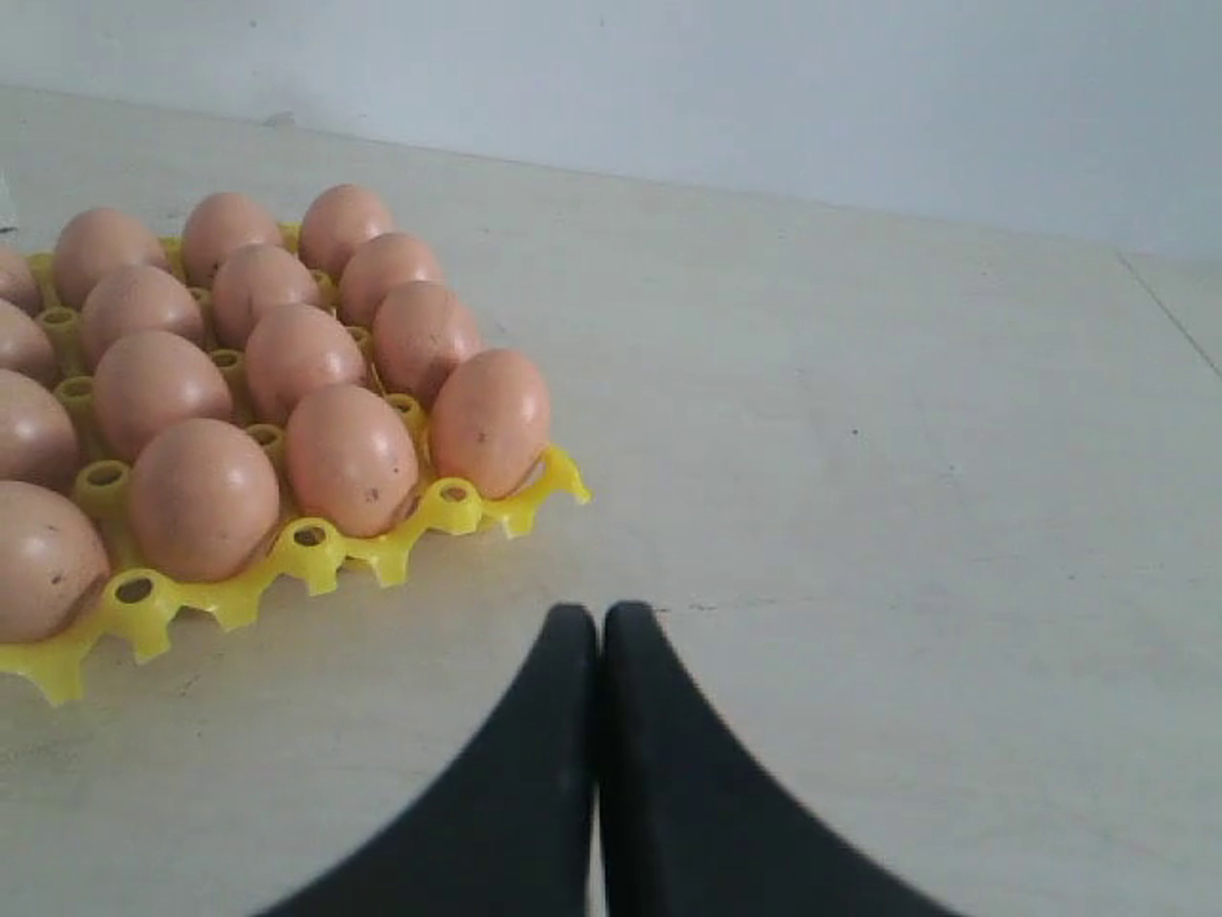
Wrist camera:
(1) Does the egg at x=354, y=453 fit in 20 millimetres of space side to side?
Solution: no
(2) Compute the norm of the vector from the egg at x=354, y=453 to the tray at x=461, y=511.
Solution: I'd say 39 millimetres.
